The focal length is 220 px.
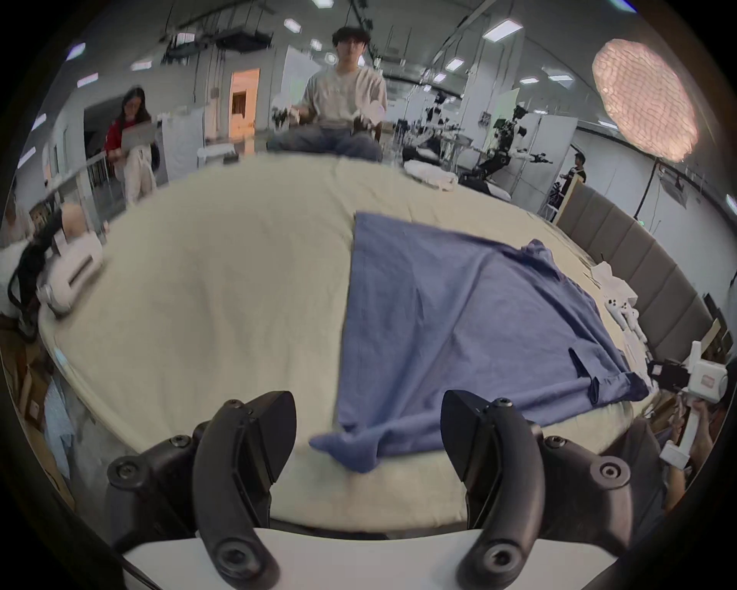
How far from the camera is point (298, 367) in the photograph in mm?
192

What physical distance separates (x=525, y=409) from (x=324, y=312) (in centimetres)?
26.2

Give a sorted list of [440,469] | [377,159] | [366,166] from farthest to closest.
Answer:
[377,159], [366,166], [440,469]

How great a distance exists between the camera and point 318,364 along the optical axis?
0.20m

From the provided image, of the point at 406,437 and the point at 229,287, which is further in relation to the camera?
the point at 229,287

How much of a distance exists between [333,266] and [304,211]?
19.0cm

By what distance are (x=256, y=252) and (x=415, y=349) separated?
264 millimetres

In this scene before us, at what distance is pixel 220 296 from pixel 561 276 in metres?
0.72

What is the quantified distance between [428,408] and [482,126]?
6120mm

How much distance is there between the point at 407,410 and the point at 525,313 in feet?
0.94

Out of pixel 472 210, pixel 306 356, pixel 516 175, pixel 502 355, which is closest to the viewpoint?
pixel 306 356

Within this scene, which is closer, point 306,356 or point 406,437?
point 406,437

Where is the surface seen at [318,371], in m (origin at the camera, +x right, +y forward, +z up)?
(-0.048, 0.194, -0.072)

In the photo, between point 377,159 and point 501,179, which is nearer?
point 377,159

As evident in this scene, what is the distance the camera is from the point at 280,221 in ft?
1.23

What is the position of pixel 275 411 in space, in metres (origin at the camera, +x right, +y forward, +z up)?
(-0.044, 0.086, -0.054)

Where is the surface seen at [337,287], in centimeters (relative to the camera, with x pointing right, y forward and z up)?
(-4.0, 27.7, 1.0)

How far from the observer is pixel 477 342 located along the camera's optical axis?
9.94 inches

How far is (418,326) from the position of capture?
0.25 metres

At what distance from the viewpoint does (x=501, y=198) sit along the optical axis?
2189mm

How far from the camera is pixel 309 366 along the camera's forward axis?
19.6 centimetres

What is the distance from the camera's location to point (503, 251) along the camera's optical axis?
1.475 feet

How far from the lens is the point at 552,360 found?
24.9cm
